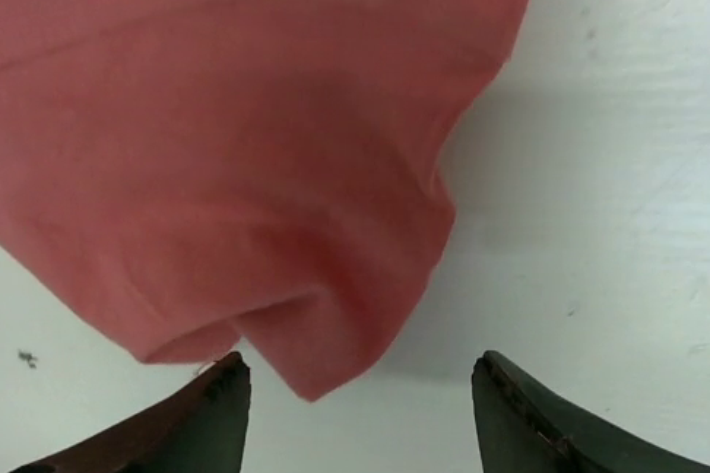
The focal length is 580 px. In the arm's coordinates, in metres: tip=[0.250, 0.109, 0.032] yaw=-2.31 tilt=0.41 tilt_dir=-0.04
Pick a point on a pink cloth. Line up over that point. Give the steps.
Pink cloth: at (196, 118)
Where the gripper would land: (390, 289)
Error right in the image: about -0.061 m
Error up in the image: about 0.050 m
Image right, in the arm's axes = (cos(yaw), sin(yaw)) = (cos(-2.31), sin(-2.31)) = (-0.674, -0.739)
Image up, in the arm's axes = (-sin(yaw), cos(yaw)) = (0.739, -0.674)
Move = error right * image right + error up * image up = -0.061 * (-0.674, -0.739) + 0.050 * (0.739, -0.674) = (0.078, 0.011) m
New position = tip + move = (0.250, 0.109) + (0.078, 0.011) = (0.328, 0.120) m
Distance to move = sqrt(0.078^2 + 0.011^2) = 0.079 m
Already lined up (within 0.02 m)? 0.079 >= 0.02, so no
